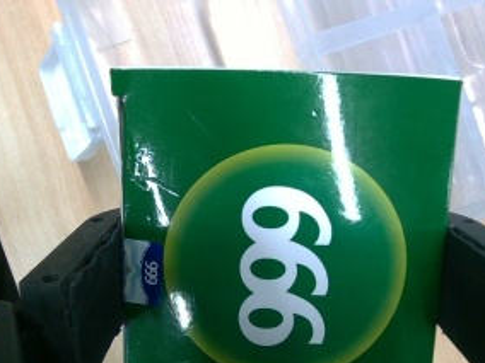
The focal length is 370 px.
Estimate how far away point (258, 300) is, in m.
0.085
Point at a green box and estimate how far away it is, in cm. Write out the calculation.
Pixel: (286, 166)
Endpoints: (127, 237), (443, 237)
Size in the image = 443 − 127 = 316 px
True size ≈ 7.2 cm
Depth = focal length × true size / size in the image = 370 × 7.2 / 316 = 8.4 cm
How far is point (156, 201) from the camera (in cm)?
8.4
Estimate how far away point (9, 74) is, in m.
0.295
